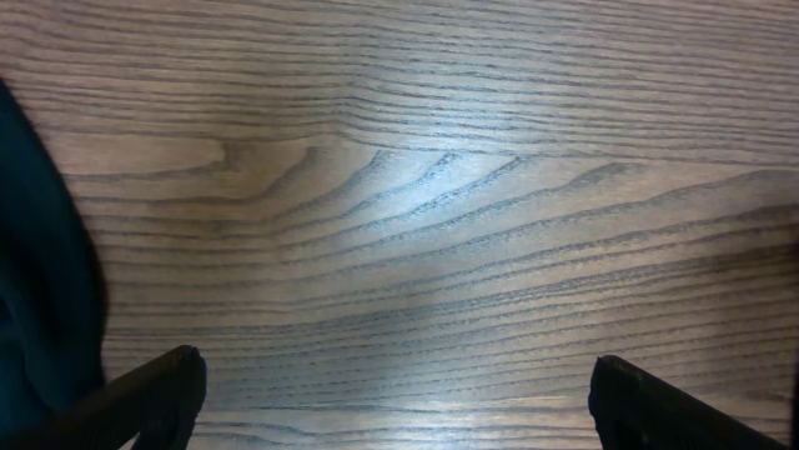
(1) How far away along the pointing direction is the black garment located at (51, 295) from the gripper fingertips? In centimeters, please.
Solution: 5.4cm
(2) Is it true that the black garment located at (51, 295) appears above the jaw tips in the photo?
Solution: Yes
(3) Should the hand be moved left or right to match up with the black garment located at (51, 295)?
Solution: Left
